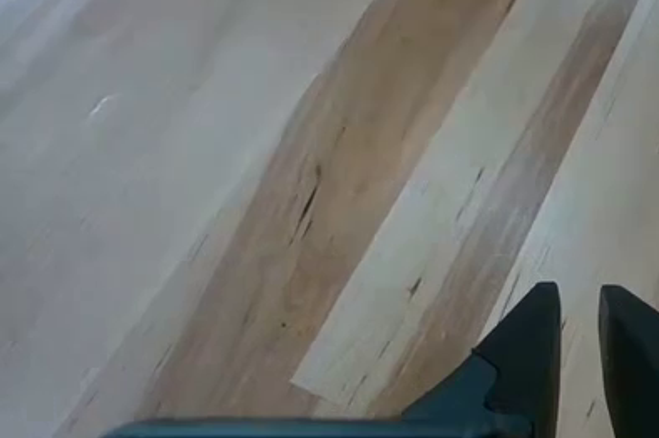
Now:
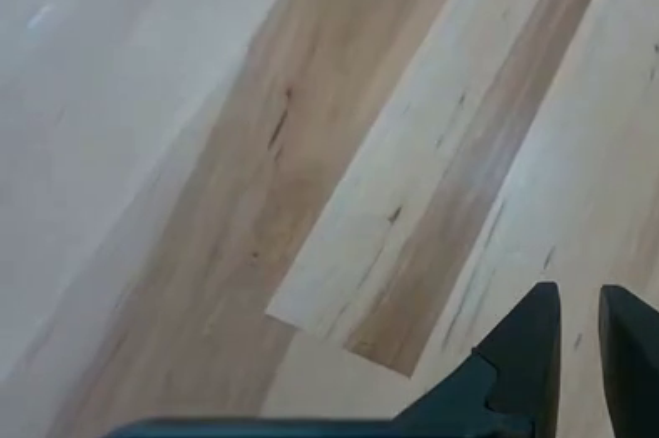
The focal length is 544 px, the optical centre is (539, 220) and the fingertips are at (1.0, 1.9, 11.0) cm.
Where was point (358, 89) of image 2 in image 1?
[383, 166]
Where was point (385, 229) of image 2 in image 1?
[405, 300]
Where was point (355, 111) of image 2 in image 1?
[380, 186]
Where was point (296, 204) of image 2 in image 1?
[323, 276]
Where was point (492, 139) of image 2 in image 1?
[508, 212]
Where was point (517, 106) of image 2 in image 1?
[532, 179]
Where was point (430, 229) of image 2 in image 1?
[448, 301]
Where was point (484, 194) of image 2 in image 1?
[499, 267]
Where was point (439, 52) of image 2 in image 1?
[458, 130]
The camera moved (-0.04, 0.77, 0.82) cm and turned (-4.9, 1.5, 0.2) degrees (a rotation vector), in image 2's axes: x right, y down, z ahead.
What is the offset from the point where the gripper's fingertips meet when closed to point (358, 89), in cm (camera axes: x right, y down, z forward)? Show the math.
Same point in image 1: (383, 166)
Lens distortion: small
Corrected for the turn = (383, 166) rotated by (4.9, -1.5, -0.2) degrees = (365, 118)
Shift in y = 118 − 89 = 29 px
Pixels from centre = 118 − 220 = -102 px
Depth = (focal length × move down − pixels from centre × move ahead) ÷ shift = (544 × 0.77 − (-102) × 0.82) ÷ 29 = (418.88 − (-83.64)) ÷ 29 = 502.52 ÷ 29 = 17.3 cm
Right of the camera = (x − centre x) × depth ÷ focal length = (358 − 539) × 17.3 ÷ 544 = -5.8 cm
Down from the camera = (y − centre y) × depth ÷ focal length = (89 − 220) × 17.3 ÷ 544 = -4.2 cm
From the fingertips = (right, down, depth) − fingertips = (-5.8, -4.2, 17.3) − (1.0, 1.9, 11.0) = (-6.8, -6.1, 6.3) cm
Is that point where the fingertips would close? no
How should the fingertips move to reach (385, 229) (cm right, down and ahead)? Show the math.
Same point in image 1: (405, 300)
Lens distortion: small
Corrected for the turn = (405, 300) rotated by (4.9, -1.5, -0.2) degrees = (391, 254)
Shift in y = 254 − 229 = 25 px
Pixels from centre = 254 − 220 = 34 px
Depth = (focal length × move down − pixels from centre × move ahead) ÷ shift = (544 × 0.77 − 34 × 0.82) ÷ 25 = (418.88 − 27.88) ÷ 25 = 391 ÷ 25 = 15.6 cm
Right of the camera = (x − centre x) × depth ÷ focal length = (385 − 539) × 15.6 ÷ 544 = -4.4 cm
Down from the camera = (y − centre y) × depth ÷ focal length = (229 − 220) × 15.6 ÷ 544 = 0.3 cm
From the fingertips = (right, down, depth) − fingertips = (-4.4, 0.3, 15.6) − (1.0, 1.9, 11.0) = (-5.4, -1.6, 4.6) cm
Is that point where the fingertips would close? no
